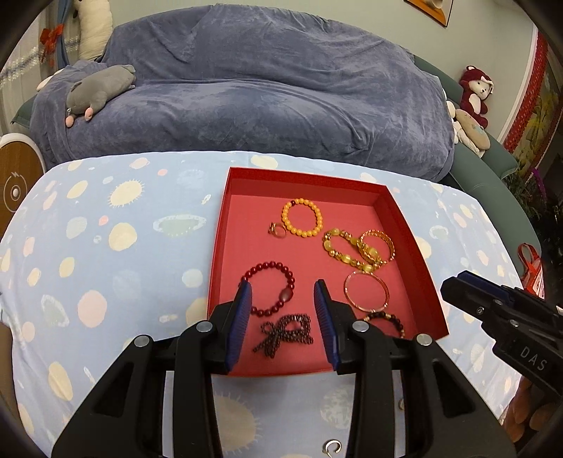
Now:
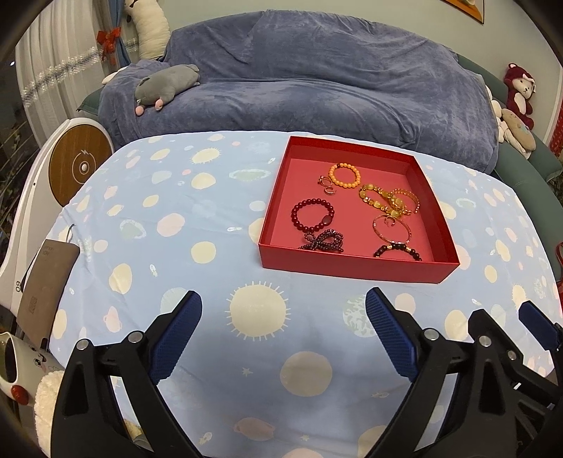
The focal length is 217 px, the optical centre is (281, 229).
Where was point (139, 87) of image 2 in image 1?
[71, 93]
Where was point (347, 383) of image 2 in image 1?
out of view
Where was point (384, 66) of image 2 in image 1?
[336, 65]
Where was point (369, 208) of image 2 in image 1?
[336, 264]
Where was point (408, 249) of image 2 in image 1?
[388, 316]
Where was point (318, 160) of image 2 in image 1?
[266, 195]
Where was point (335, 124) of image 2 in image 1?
[281, 132]
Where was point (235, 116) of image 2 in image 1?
[168, 125]
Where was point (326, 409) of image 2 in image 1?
out of view
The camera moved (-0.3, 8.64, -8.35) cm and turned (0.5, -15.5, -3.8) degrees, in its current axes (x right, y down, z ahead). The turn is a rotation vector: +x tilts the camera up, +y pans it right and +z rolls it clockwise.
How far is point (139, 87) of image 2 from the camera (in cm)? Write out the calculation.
Same point in image 1: (71, 93)
Lens distortion: too large to triangulate
Depth: about 76.4 cm
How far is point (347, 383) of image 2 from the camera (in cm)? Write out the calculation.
Same point in image 1: out of view, so can't triangulate
Depth: about 16.8 cm
